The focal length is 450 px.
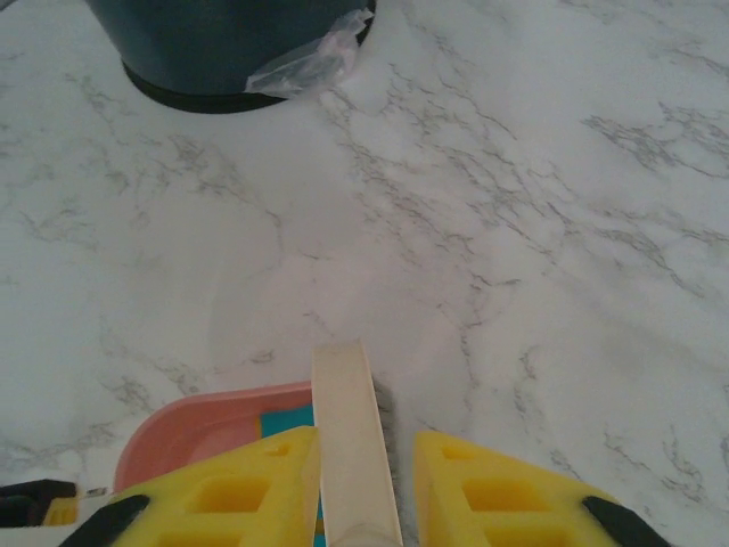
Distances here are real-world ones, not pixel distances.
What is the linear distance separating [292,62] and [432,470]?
0.329 metres

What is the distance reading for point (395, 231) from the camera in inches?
11.55

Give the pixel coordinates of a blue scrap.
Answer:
(287, 421)

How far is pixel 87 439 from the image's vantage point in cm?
25.7

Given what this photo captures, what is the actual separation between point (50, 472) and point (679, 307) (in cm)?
36.8

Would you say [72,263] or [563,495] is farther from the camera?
[72,263]

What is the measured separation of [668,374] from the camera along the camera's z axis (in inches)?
9.37

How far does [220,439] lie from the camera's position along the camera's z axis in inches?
9.85

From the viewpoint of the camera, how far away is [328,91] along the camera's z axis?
354 mm

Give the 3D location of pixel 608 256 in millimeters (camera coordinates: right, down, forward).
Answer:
(148, -12, 270)

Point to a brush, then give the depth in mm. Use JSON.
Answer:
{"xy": [347, 423], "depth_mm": 152}

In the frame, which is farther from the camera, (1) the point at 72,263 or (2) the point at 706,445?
(1) the point at 72,263

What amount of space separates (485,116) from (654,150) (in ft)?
0.375

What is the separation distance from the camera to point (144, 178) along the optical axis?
0.337m

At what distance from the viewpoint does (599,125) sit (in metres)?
0.312

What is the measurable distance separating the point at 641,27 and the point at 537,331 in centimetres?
27.0

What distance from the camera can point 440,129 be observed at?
1.068 feet

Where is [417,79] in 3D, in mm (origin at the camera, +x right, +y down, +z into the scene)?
(42, -155, 350)

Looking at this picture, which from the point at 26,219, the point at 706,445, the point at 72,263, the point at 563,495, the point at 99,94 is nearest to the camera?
the point at 563,495
